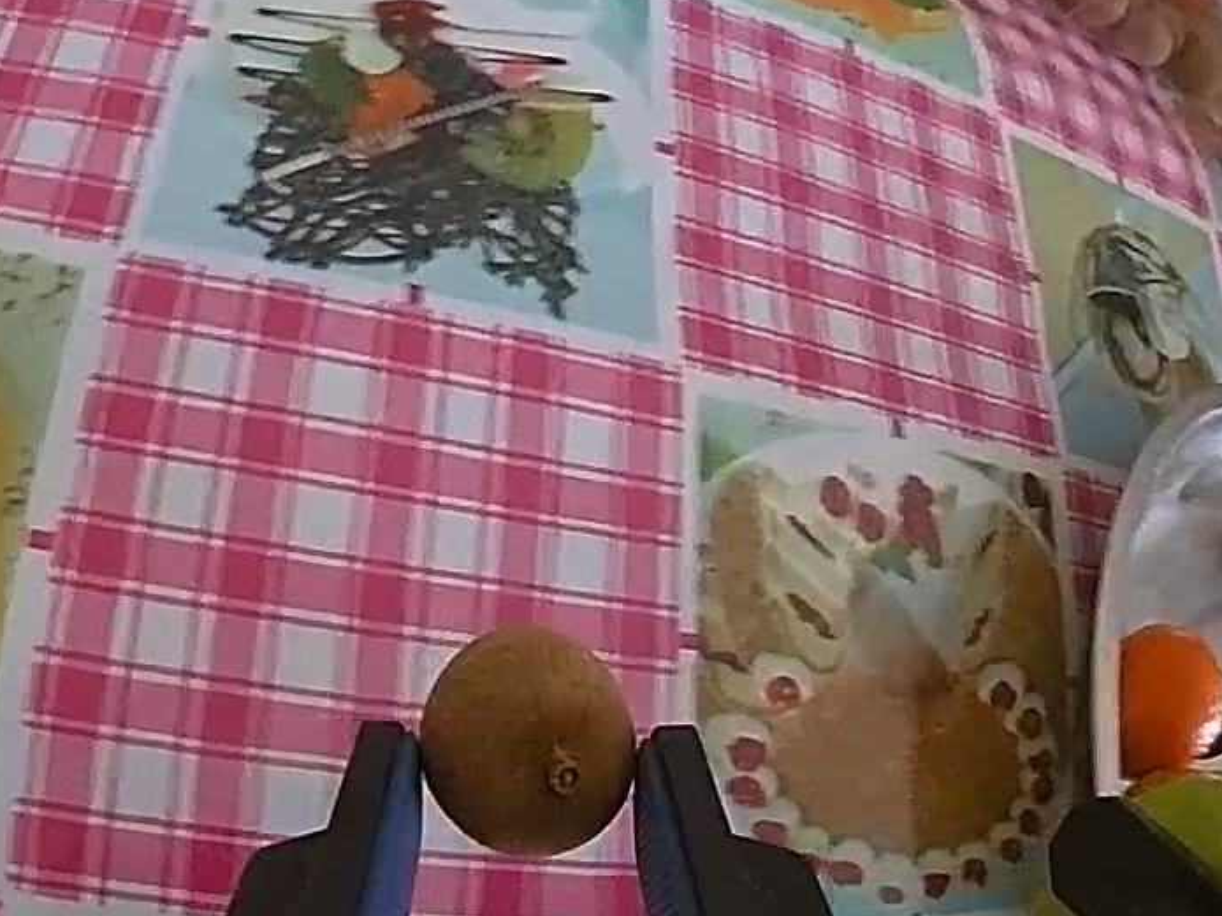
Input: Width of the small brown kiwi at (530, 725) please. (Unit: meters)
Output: 0.023 m
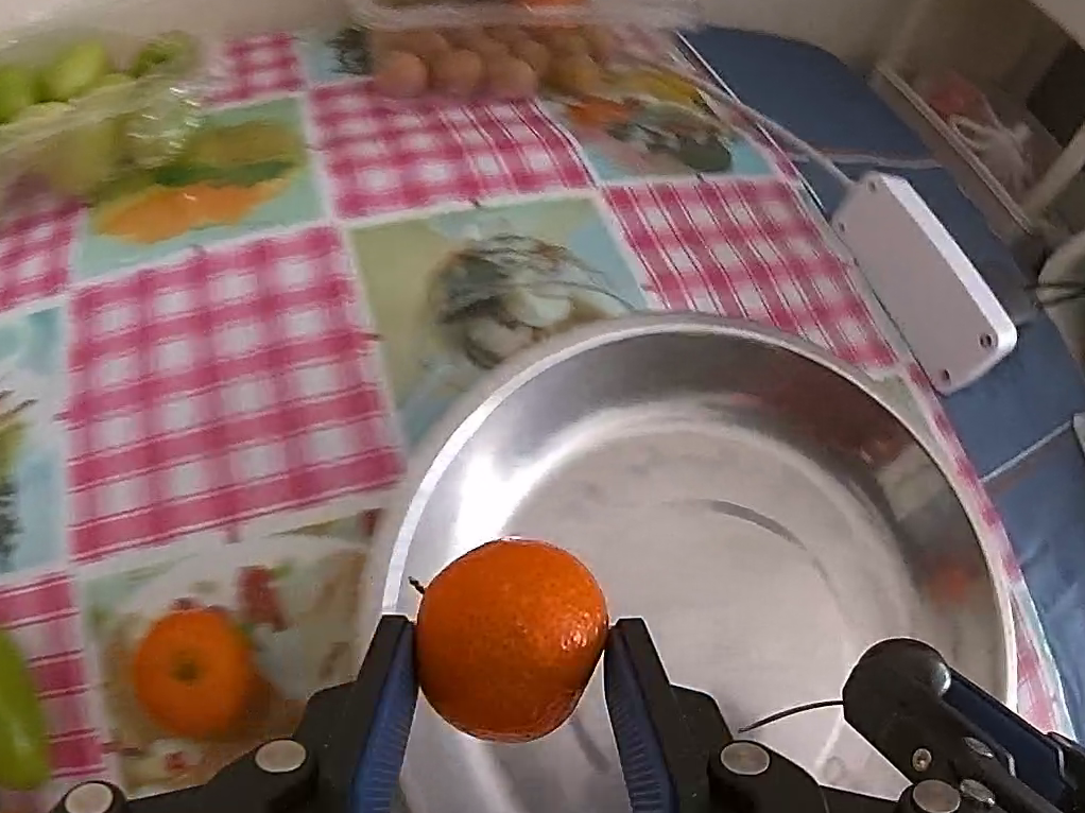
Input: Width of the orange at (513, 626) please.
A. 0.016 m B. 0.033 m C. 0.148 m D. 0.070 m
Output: B. 0.033 m
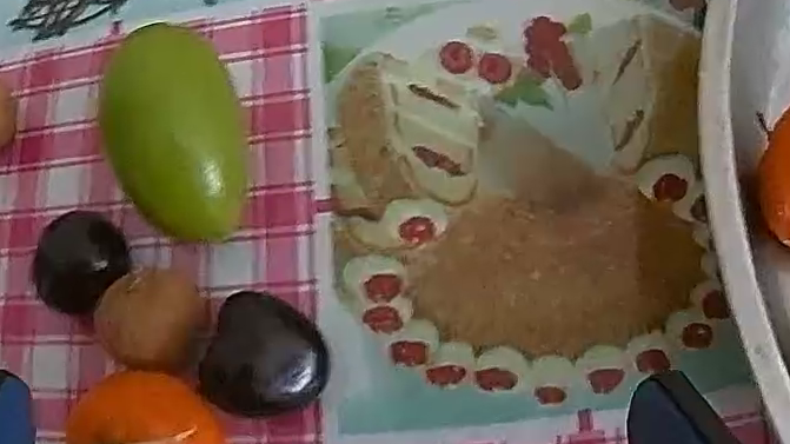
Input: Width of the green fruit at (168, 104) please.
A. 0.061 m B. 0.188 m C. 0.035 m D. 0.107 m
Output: C. 0.035 m
